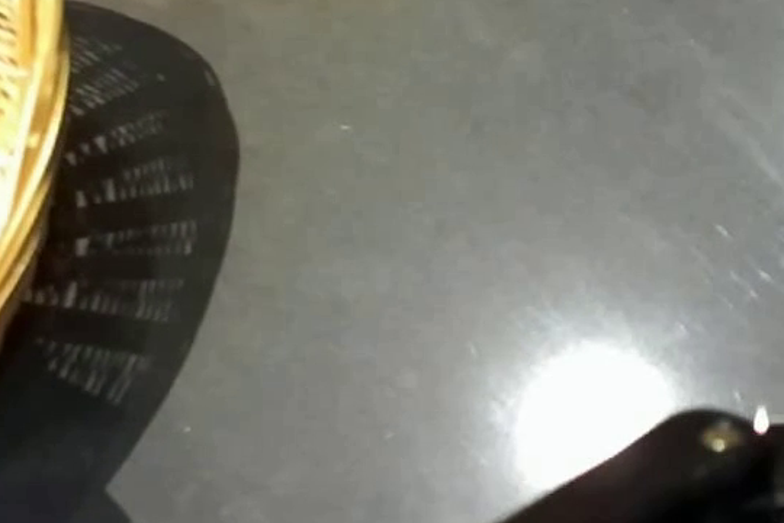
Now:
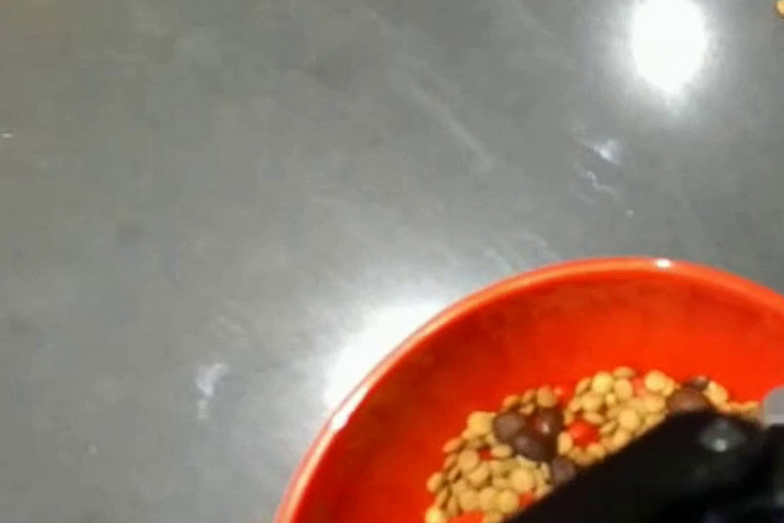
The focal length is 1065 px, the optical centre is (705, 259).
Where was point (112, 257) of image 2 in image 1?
[426, 252]
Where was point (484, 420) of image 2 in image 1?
hidden
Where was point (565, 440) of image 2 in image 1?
out of view
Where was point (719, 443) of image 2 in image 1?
on the gripper
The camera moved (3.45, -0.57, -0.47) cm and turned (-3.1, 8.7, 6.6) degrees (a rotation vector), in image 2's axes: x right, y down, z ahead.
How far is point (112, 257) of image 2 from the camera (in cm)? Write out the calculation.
Same point in image 1: (426, 252)
Lens distortion: small
With the camera's turn undone = (426, 252) rotated by (3.1, -8.7, -6.6) degrees = (242, 236)
Disparity in x = 242 - 112 = 130 px
Pixels from centre = 242 - 705 = -463 px
Depth = (focal length * move right - pixels from centre * move ahead) / disparity = (1065 * 3.45 - (-463) * (-0.47)) / 130 = (3674.25 - 217.61) / 130 = 3456.64 / 130 = 26.6 cm
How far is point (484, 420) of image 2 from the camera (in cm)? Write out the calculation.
Same point in image 1: hidden, so can't triangulate
Estimated depth ≈ 24.3 cm
